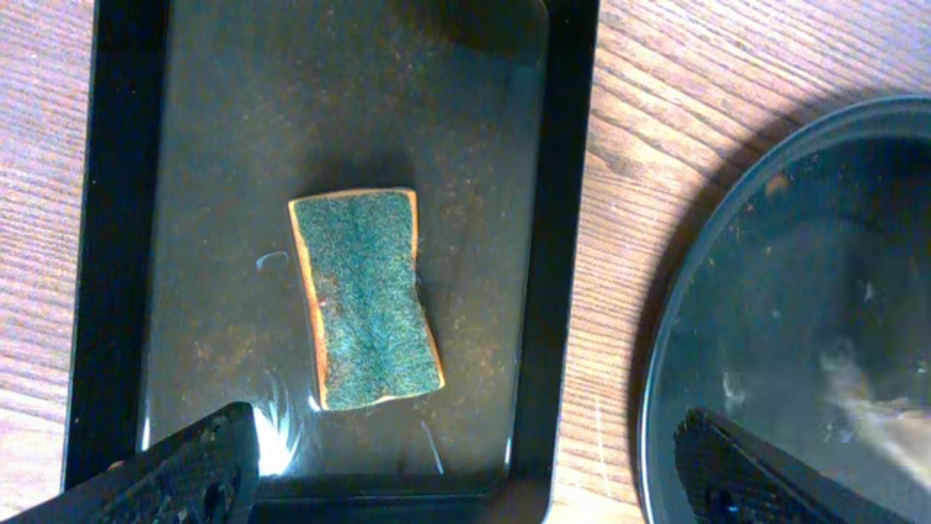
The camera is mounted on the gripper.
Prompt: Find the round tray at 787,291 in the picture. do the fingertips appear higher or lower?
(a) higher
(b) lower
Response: (b)

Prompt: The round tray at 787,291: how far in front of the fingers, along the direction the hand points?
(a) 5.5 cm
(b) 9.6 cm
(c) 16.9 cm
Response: (c)

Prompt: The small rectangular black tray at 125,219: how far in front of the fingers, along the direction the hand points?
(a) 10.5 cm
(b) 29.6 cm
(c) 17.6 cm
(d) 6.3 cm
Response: (a)

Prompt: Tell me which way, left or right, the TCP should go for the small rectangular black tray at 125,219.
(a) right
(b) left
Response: (b)

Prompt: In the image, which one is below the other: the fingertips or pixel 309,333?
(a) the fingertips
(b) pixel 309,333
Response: (a)

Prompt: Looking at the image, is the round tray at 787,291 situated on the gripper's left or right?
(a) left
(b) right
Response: (b)

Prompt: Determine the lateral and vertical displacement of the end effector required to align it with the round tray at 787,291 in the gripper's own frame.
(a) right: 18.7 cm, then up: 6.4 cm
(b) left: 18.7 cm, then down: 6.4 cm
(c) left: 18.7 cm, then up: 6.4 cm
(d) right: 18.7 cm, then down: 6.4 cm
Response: (d)

